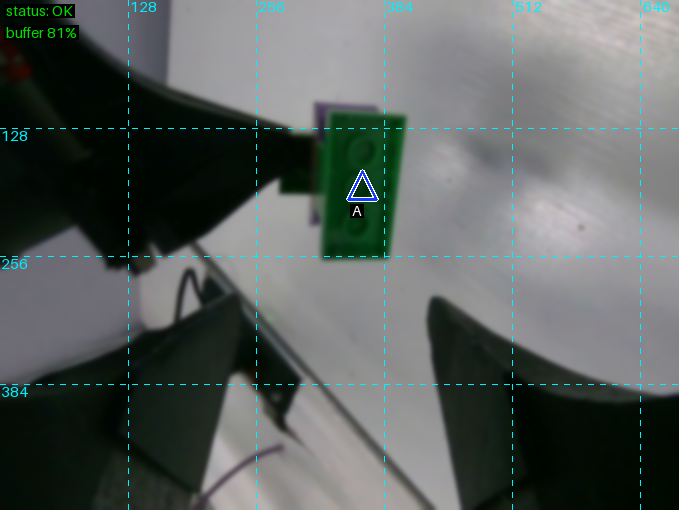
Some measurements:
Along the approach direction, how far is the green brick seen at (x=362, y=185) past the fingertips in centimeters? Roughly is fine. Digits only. 5
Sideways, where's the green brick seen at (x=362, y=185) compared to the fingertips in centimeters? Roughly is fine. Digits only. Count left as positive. -1
